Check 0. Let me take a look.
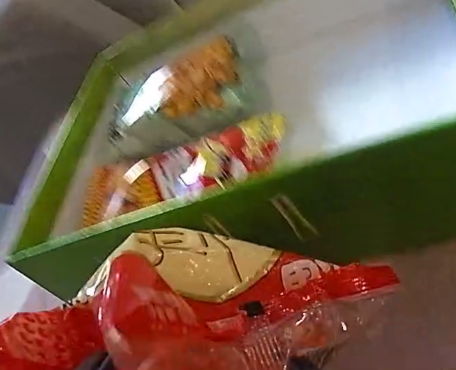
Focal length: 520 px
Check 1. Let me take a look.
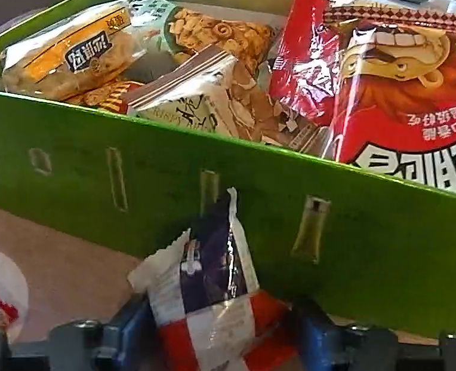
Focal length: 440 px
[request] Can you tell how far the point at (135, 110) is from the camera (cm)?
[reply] 17.1 centimeters
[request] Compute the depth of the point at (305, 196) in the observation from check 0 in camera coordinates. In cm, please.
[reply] 20.5 centimeters
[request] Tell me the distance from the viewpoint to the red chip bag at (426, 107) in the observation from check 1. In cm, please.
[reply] 14.4 centimeters
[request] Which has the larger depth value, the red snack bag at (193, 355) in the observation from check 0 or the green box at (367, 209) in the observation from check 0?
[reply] the green box
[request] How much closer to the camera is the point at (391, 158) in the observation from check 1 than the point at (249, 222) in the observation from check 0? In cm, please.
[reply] 8.2 centimeters
